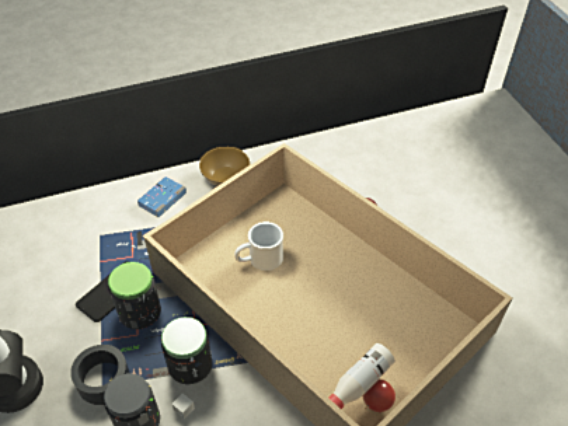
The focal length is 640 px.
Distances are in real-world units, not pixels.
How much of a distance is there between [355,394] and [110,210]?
2.429 ft

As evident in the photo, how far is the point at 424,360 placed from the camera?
48.44 inches

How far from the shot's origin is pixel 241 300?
1323 millimetres

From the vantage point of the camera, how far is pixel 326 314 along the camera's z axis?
1.30 meters

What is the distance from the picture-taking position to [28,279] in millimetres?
1362

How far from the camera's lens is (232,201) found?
1436 millimetres

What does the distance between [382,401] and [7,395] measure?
26.80 inches

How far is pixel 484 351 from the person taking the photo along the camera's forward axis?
4.102 feet

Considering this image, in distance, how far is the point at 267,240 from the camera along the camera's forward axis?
140.8cm

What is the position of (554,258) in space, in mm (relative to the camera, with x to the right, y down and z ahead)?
(582, 99, 1406)

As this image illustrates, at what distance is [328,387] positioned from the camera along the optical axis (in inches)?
46.86

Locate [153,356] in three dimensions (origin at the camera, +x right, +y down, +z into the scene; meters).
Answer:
(-0.256, 0.282, 1.235)

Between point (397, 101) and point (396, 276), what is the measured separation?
26.20 inches

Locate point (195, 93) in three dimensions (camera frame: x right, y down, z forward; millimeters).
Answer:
(-218, -295, 1591)

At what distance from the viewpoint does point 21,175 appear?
1.58 metres

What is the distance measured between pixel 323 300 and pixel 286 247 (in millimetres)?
161
